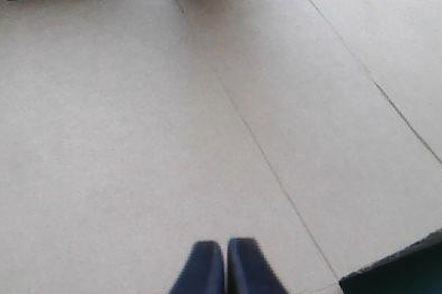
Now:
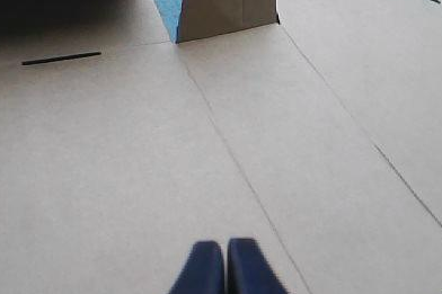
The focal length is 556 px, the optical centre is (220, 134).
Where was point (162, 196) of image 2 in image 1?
[156, 134]
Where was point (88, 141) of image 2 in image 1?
[78, 78]
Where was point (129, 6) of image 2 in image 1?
out of view
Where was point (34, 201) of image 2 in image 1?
[24, 138]
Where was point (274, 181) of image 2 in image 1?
[271, 119]
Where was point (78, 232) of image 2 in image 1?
[70, 170]
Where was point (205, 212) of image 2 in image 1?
[200, 150]
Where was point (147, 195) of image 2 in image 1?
[140, 133]
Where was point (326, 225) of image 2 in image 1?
[324, 163]
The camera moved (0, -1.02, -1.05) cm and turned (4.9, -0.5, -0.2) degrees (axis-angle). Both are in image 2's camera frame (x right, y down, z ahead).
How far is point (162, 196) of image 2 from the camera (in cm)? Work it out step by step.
Match in image 1: (156, 134)
Lens distortion: small
Without the rotation = (156, 134) rotated by (-4.9, 0.5, 0.2) degrees = (161, 181)
Disparity in y = 181 - 196 = -15 px
Pixels from centre = 181 - 134 = 47 px
Depth = (focal length × move down - pixels from centre × move ahead) / disparity = (556 × (-1.02) - 47 × (-1.05)) / (-15) = (-567.12 - (-49.35)) / (-15) = -517.77 / (-15) = 34.5 cm
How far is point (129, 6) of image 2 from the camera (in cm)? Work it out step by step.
Match in image 1: out of view, so can't triangulate
Estimated depth ≈ 50.9 cm
